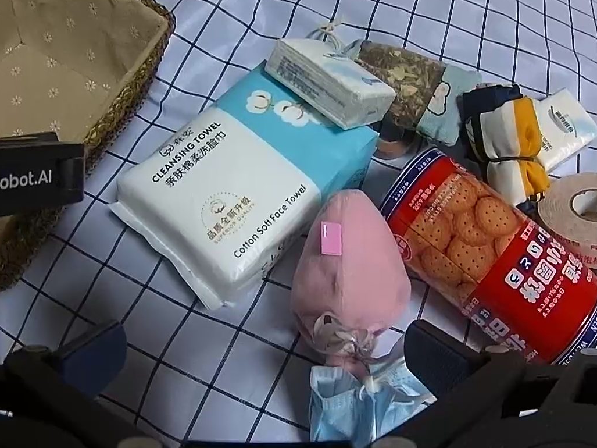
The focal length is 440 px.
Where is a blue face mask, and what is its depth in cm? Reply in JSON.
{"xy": [357, 405], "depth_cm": 18.2}
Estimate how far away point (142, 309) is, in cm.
26.5
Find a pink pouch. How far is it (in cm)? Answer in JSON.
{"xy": [346, 276], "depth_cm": 21.1}
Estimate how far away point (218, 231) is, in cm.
23.8
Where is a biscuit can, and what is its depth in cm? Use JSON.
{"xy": [490, 258], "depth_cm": 21.0}
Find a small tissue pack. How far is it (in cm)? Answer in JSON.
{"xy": [328, 82], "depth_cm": 25.3}
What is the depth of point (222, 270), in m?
0.233
